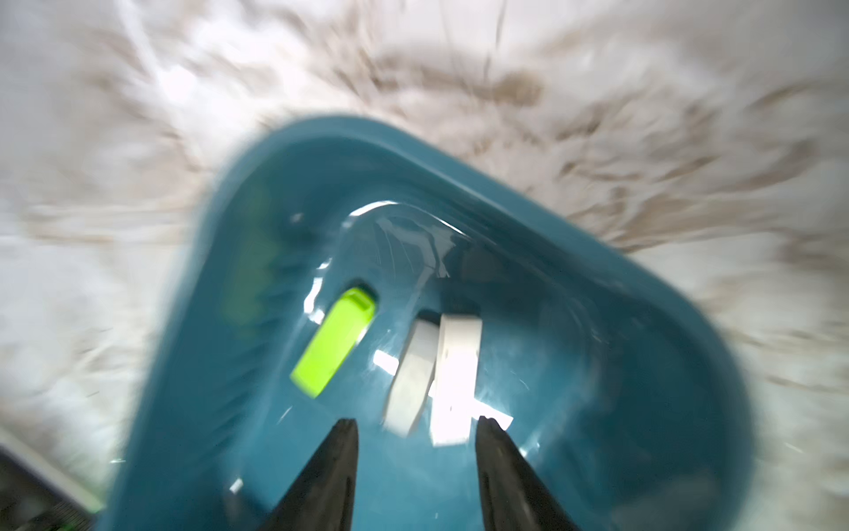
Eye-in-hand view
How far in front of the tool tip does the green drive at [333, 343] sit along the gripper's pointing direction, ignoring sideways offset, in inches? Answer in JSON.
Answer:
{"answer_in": 2.1}
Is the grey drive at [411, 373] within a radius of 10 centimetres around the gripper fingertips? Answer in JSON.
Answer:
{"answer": true}
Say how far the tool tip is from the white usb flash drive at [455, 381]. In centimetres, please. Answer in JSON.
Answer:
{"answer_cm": 4.5}
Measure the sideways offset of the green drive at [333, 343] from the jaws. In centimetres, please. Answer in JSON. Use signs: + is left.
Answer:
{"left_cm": 4.4}
